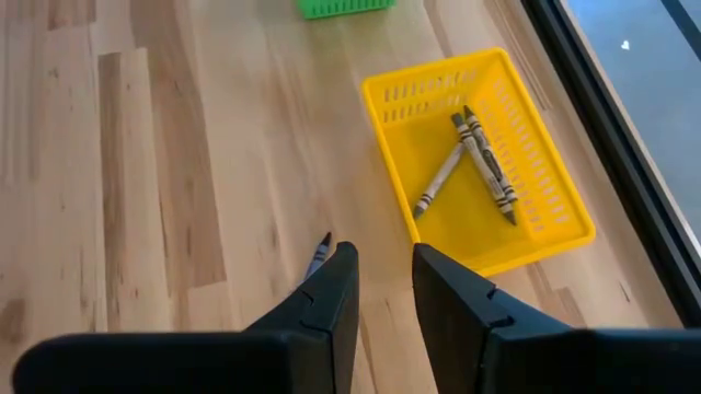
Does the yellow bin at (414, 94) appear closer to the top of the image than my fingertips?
Yes
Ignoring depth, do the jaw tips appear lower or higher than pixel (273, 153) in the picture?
Lower
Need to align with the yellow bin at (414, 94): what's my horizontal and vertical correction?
Right: 0.033 m; up: 0.033 m
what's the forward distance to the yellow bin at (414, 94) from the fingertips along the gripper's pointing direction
0.190 m
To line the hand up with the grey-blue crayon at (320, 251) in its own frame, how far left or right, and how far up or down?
Left: 0.039 m; down: 0.077 m
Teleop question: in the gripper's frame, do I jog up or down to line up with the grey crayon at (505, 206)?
Down
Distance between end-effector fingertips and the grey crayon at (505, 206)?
0.197 m
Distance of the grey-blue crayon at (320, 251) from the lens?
0.269 m
